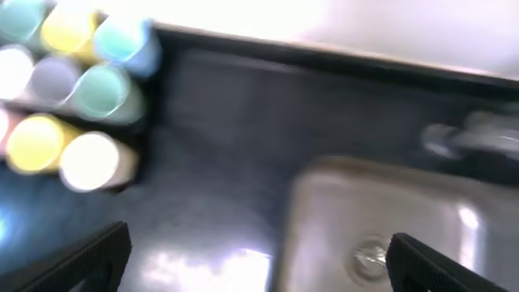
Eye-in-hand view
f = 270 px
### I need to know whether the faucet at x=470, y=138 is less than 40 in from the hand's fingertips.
Yes

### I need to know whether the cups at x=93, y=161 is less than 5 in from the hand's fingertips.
No

